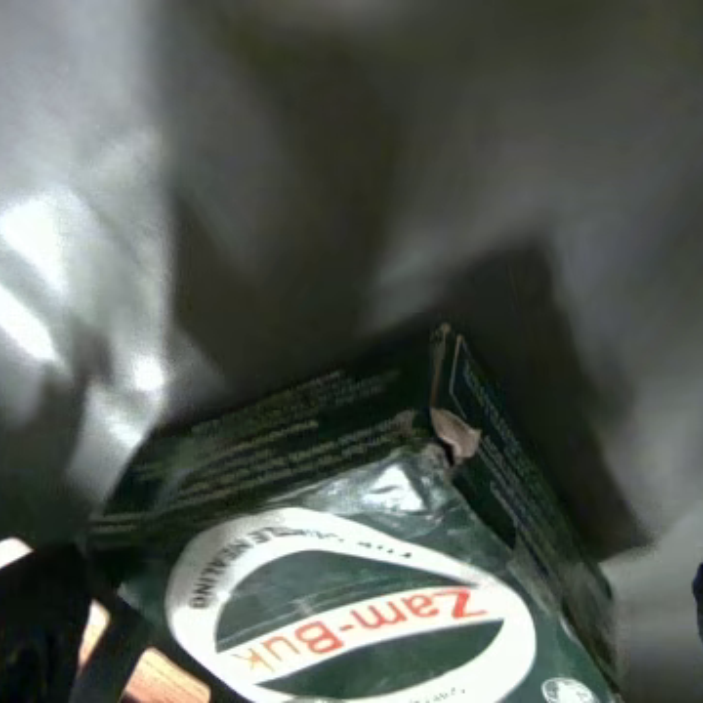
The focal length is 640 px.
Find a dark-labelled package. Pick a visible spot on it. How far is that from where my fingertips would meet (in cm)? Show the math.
Where the fingertips would meet: pixel (379, 576), depth ≈ 9.5 cm
Dark-labelled package: pixel (334, 536), depth ≈ 8.3 cm
Forward = object depth − fingertip depth = 8.3 − 9.5 = -1.2 cm
Right of the fingertips ≈ -0.6 cm
Down from the fingertips ≈ -1.0 cm
Straight-line distance = √(forward² + right² + down²) = √((-1.2)² + (-0.6)² + (-1.0)²) = 1.7 cm
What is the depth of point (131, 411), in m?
0.11
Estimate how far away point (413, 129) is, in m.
0.07
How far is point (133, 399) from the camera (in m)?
0.11
